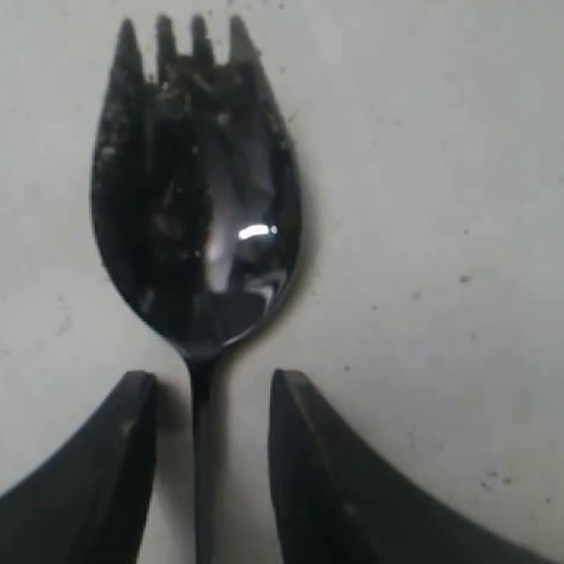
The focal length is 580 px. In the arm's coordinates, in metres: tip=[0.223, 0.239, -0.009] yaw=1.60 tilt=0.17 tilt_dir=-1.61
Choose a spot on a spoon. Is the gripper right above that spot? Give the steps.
Spoon: pixel (196, 222)
Where the gripper would land: (217, 406)
Offset right in the picture ≈ -0.004 m
Offset up in the picture ≈ 0.041 m
Picture right, in the arm's axes = (cos(yaw), sin(yaw)) = (cos(1.60), sin(1.60)) = (-0.029, 1.000)
Picture up, in the arm's axes = (-sin(yaw), cos(yaw)) = (-1.000, -0.029)
Move = offset right · picture right + offset up · picture up = -0.004 · (-0.029, 1.000) + 0.041 · (-1.000, -0.029) = (-0.041, -0.005) m
Goal = tip + move = (0.223, 0.239) + (-0.041, -0.005) = (0.182, 0.234) m
Length of the move = √((-0.041)² + (-0.005)²) = 0.041 m
Lined up (within 0.02 m)? 0.041 ≥ 0.02, so no
